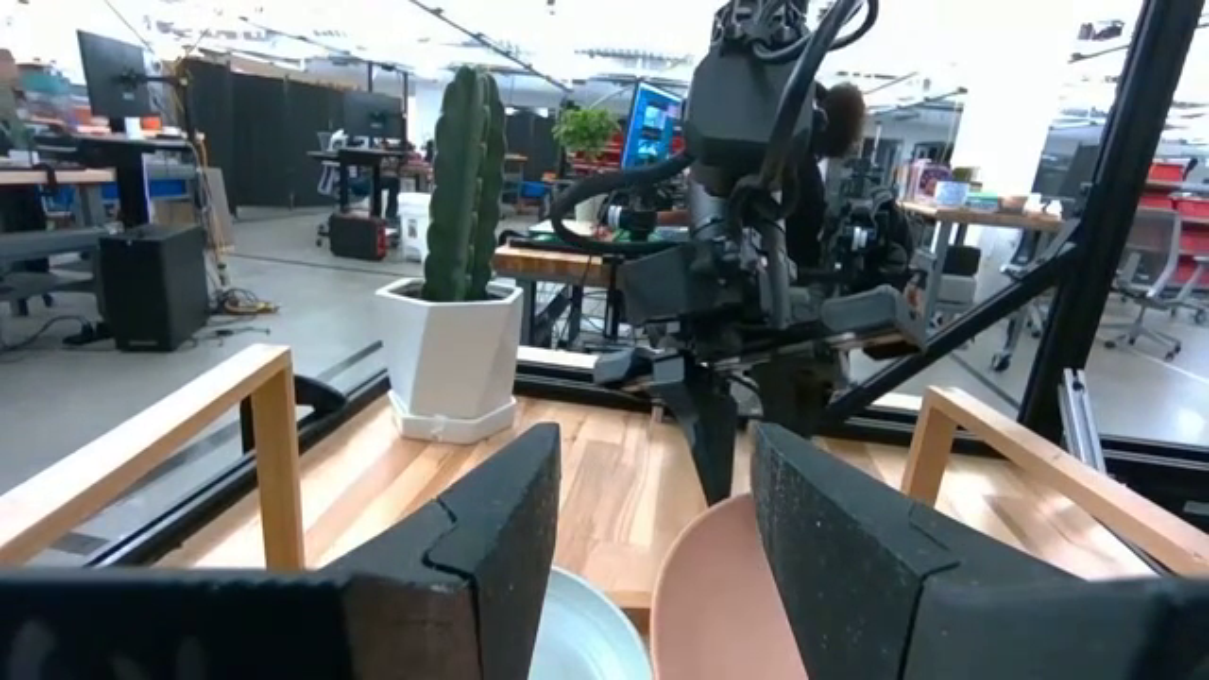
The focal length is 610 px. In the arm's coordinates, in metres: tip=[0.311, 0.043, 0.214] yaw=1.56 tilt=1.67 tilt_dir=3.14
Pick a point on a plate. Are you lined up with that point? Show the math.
Plate: at (590, 648)
Where the gripper would land, going straight down: below the image
Offset right in the image ≈ -0.006 m
Offset up in the image ≈ 0.183 m
Image right, in the arm's axes = (cos(yaw), sin(yaw)) = (cos(1.56), sin(1.56)) = (0.011, 1.000)
Image up, in the arm's axes = (-sin(yaw), cos(yaw)) = (-1.000, 0.011)
Move = offset right × image right + offset up × image up = -0.006 × (0.011, 1.000) + 0.183 × (-1.000, 0.011) = (-0.183, -0.004) m
Target = tip + move = (0.311, 0.043) + (-0.183, -0.004) = (0.128, 0.039) m
Distance to move = √((-0.183)² + (-0.004)²) = 0.183 m
Lined up (within 0.02 m)? 0.183 ≥ 0.02, so no
